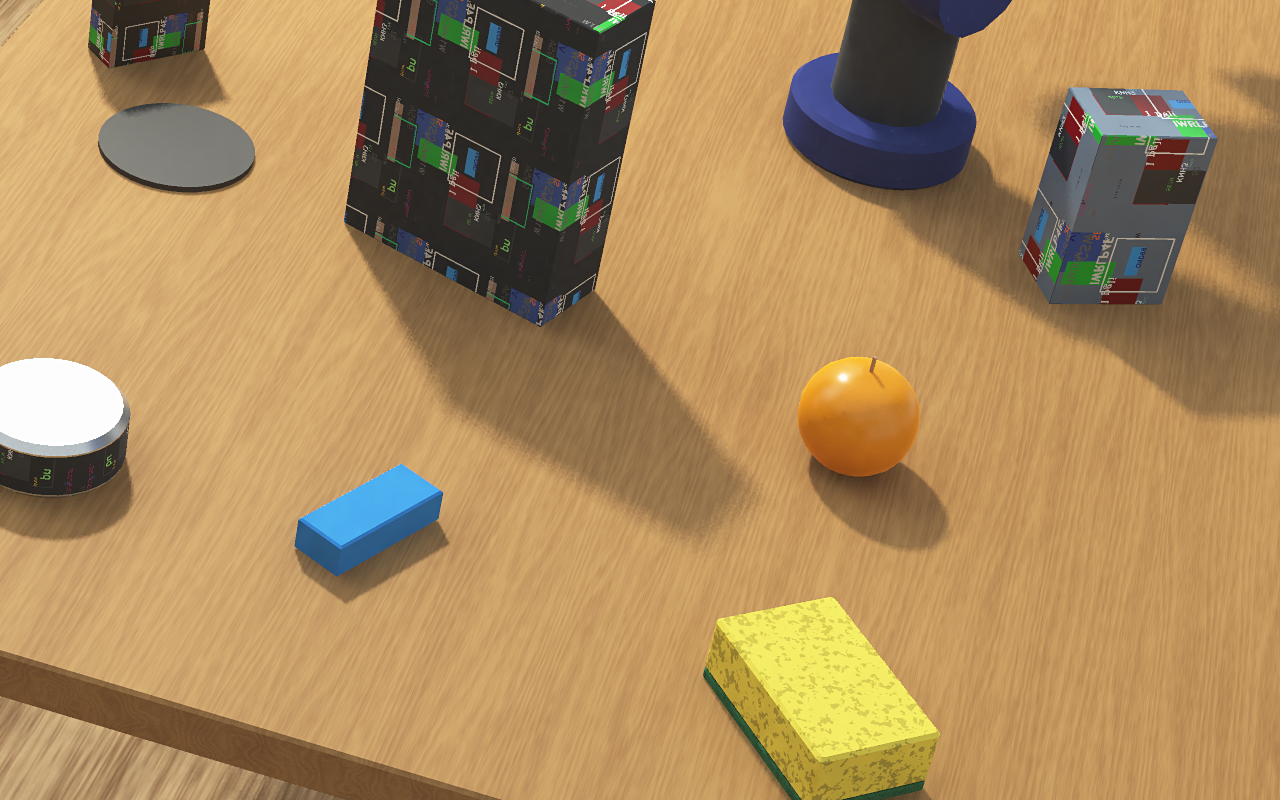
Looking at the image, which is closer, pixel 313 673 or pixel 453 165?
pixel 313 673

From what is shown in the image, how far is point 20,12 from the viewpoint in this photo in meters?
3.378

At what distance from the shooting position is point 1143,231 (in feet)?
6.370

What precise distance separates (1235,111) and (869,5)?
0.357 meters

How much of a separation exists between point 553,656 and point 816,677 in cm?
13.9

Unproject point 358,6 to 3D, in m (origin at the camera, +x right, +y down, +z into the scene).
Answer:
(-0.193, -0.270, 2.106)

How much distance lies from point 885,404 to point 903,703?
234 millimetres

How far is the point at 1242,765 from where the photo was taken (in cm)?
162.4

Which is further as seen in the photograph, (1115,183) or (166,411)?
(1115,183)

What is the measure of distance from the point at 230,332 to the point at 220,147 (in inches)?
7.62

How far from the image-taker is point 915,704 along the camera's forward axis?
1.553 m

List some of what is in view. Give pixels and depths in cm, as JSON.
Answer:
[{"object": "coaster", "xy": [176, 147], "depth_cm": 191.3}, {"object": "box", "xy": [498, 140], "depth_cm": 179.0}]

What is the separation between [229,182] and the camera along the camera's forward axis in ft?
6.216

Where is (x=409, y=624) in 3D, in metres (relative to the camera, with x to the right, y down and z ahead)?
(-0.119, 0.116, 1.592)

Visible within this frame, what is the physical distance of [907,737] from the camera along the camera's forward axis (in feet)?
5.024

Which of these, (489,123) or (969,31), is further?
(969,31)

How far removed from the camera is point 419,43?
5.879ft

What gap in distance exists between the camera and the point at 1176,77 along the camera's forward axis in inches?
88.33
